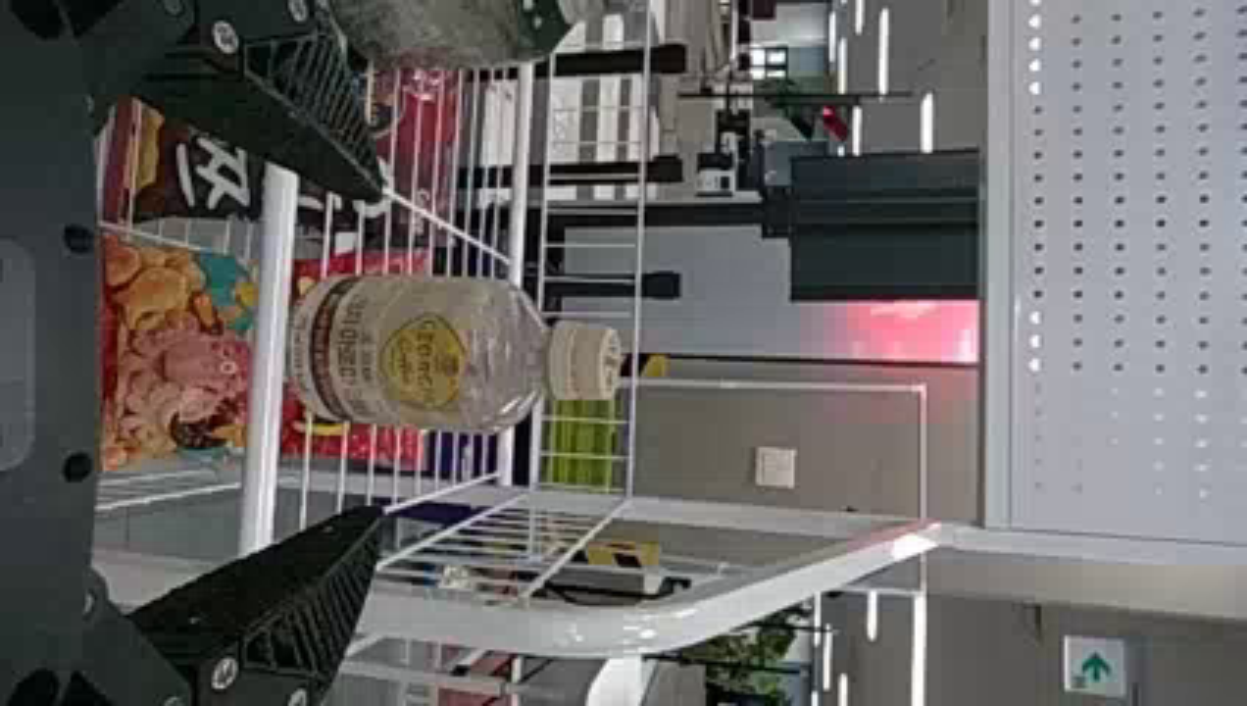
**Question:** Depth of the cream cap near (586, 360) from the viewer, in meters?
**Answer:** I'd say 0.240 m.

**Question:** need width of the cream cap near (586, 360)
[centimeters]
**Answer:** That'd be about 2.9 cm.

